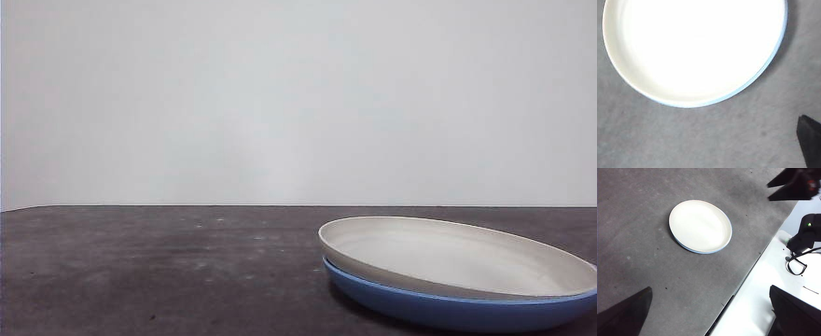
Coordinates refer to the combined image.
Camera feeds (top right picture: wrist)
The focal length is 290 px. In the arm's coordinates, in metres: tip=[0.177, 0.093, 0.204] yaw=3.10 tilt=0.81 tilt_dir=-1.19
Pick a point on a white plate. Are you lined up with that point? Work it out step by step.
White plate: pixel (693, 13)
Going straight down, the gripper lands at: (763, 148)
Gap right in the picture ~ -0.067 m
Gap up in the picture ~ 0.151 m
Picture right, in the arm's axes = (cos(yaw), sin(yaw)) = (cos(3.10), sin(3.10)) = (-0.999, 0.042)
Picture up, in the arm's axes = (-sin(yaw), cos(yaw)) = (-0.042, -0.999)
Move = gap right * picture right + gap up * picture up = -0.067 * (-0.999, 0.042) + 0.151 * (-0.042, -0.999) = (0.061, -0.154) m
Goal = tip + move = (0.177, 0.093) + (0.061, -0.154) = (0.238, -0.061) m
Distance to move = sqrt(0.061**2 + (-0.154)**2) = 0.166 m
Lined up (within 0.02 m)? 0.166 >= 0.02, so no
